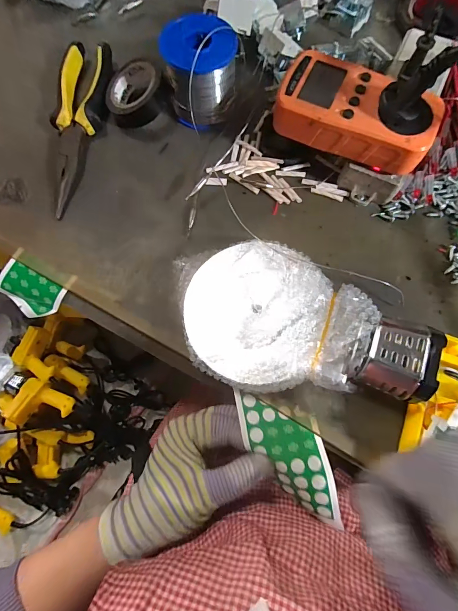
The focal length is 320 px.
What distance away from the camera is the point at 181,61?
0.269 meters

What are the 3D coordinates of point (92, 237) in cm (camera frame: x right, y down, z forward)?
(-12.5, -6.2, 29.1)

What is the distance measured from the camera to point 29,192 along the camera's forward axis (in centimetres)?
30.2

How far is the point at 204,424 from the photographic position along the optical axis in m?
0.248

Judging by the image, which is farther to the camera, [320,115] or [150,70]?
[150,70]

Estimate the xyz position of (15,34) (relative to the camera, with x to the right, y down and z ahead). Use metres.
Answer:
(-0.234, -0.296, 0.346)

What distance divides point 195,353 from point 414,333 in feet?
0.523

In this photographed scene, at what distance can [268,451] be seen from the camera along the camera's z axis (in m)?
0.237

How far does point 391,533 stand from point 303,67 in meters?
0.323

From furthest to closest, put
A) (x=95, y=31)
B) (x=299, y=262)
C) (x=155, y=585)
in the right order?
(x=95, y=31)
(x=299, y=262)
(x=155, y=585)

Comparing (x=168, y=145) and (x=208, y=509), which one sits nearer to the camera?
(x=208, y=509)

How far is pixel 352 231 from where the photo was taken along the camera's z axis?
299 mm

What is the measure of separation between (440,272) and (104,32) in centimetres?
43.7

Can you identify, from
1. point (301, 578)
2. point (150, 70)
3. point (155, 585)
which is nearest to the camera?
point (155, 585)

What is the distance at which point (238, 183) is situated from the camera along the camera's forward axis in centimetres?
30.8

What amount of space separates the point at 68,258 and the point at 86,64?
22.1cm

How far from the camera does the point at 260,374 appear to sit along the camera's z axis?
9.37 inches

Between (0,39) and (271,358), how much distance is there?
44.4 cm

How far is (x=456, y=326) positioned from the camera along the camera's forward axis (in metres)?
0.275

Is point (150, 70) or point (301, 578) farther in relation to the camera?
point (150, 70)

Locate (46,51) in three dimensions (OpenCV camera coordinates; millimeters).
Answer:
(-199, -275, 344)

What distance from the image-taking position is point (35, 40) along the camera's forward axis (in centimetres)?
34.5

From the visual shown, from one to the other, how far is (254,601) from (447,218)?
335 mm
